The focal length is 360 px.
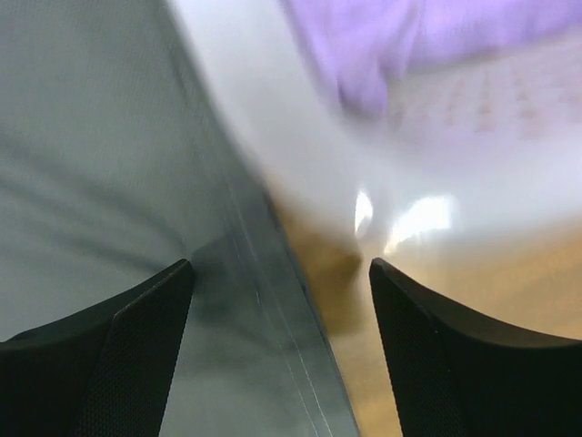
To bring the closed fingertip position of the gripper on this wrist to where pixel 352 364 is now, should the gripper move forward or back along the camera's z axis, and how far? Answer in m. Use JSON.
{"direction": "forward", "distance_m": 0.021}

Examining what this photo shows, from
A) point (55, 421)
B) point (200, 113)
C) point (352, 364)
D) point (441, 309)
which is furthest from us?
point (352, 364)

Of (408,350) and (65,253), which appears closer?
(408,350)

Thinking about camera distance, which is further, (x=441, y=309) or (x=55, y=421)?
(x=441, y=309)

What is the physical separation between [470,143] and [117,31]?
0.157m

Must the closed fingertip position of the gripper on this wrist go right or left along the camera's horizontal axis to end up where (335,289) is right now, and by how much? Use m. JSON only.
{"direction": "right", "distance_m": 0.025}

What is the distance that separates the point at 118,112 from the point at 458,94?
0.146 m

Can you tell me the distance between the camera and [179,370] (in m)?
0.162

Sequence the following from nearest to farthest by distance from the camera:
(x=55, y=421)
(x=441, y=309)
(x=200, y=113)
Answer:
(x=55, y=421), (x=441, y=309), (x=200, y=113)

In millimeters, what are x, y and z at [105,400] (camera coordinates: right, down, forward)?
(-43, 41, 81)

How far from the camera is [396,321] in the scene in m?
0.112

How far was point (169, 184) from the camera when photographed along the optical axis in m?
0.151

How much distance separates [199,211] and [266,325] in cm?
6.0

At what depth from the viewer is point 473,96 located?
6.19 inches

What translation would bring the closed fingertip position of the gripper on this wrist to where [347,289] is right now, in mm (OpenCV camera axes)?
(31, 12, 15)

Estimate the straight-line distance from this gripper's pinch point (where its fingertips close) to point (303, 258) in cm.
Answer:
1.6

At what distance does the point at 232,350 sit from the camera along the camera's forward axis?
16.3 cm

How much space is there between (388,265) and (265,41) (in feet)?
0.337

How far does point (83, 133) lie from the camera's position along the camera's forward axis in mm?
145

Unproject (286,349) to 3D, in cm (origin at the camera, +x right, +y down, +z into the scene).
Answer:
(-0.3, 6.0, 16.5)

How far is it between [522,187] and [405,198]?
0.057 m

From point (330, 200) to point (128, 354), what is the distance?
0.099 meters

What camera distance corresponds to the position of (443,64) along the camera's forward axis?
153 mm

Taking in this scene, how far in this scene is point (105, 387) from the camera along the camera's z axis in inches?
3.20

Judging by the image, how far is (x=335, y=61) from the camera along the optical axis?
149 mm

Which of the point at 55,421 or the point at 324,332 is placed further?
the point at 324,332

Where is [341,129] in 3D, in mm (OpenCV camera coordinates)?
(21, -39, 154)
